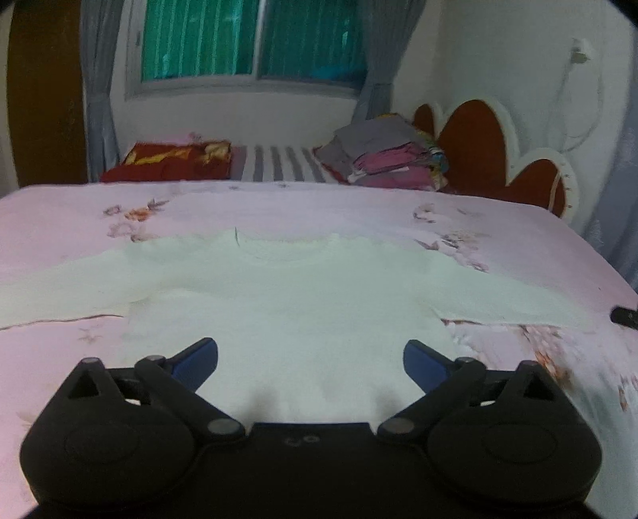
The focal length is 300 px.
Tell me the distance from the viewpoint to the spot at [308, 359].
roughly 252 millimeters

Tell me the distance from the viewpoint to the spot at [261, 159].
roughly 1525 millimeters

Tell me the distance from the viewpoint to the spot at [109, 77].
roughly 1162 millimeters

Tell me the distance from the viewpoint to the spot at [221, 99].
roughly 1515 millimeters

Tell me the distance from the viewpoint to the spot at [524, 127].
roughly 923 millimeters

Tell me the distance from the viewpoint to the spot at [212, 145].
roughly 1271 millimeters

